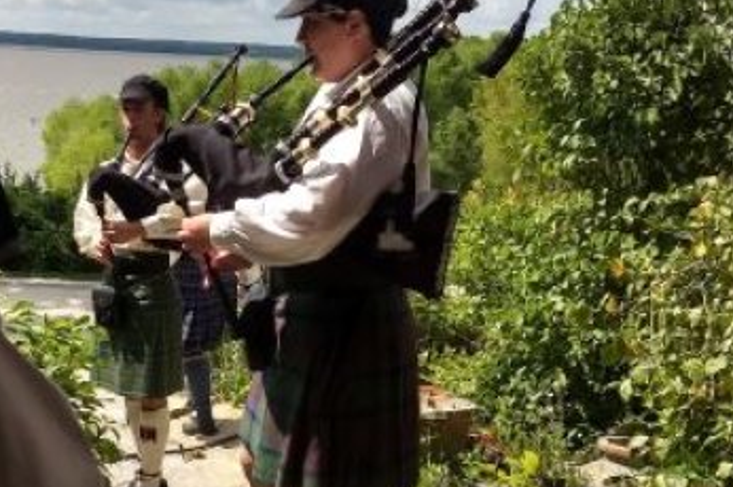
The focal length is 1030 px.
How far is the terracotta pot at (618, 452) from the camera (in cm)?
543.0
